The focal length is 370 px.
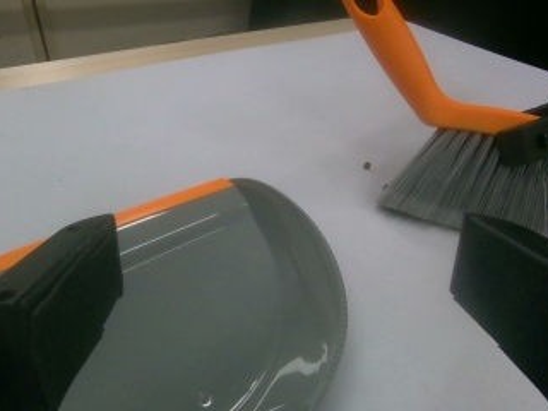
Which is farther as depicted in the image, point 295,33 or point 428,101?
point 295,33

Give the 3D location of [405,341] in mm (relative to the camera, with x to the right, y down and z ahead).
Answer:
(63, 66, 183)

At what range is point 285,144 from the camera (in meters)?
0.301

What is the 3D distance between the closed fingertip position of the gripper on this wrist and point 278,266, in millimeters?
91

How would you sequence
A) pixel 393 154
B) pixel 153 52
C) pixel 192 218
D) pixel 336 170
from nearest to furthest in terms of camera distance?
pixel 192 218 < pixel 336 170 < pixel 393 154 < pixel 153 52

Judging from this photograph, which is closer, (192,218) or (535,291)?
(535,291)

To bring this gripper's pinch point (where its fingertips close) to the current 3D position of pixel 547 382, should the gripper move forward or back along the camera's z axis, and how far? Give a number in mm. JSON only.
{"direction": "back", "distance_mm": 46}

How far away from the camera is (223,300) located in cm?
18.2

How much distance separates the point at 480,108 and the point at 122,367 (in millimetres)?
240

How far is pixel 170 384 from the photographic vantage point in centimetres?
14.8

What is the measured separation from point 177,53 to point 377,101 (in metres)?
0.251

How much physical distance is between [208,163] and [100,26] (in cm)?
136.0

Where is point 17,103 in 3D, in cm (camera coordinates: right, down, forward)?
(-21.0, -8.4, 29.1)

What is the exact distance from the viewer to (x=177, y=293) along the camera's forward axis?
180 millimetres

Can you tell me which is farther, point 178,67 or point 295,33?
point 295,33

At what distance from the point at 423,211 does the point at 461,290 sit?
17.4 cm

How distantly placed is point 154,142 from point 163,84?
0.103 m

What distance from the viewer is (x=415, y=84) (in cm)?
22.1

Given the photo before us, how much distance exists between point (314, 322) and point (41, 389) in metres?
0.139

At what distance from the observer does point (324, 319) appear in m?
0.184

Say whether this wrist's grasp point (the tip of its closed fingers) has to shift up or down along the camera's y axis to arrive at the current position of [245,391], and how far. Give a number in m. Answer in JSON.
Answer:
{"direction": "down", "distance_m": 0.069}

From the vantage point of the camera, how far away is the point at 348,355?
6.81 inches

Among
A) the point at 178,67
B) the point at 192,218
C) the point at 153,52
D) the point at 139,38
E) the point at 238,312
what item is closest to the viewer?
the point at 238,312

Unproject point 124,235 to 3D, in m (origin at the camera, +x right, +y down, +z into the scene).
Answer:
(-0.082, 0.016, 0.198)

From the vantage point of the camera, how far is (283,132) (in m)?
0.316

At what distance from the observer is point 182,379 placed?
15.1cm

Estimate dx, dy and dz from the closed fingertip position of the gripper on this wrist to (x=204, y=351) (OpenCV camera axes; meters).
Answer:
(-0.033, 0.057, 0.047)
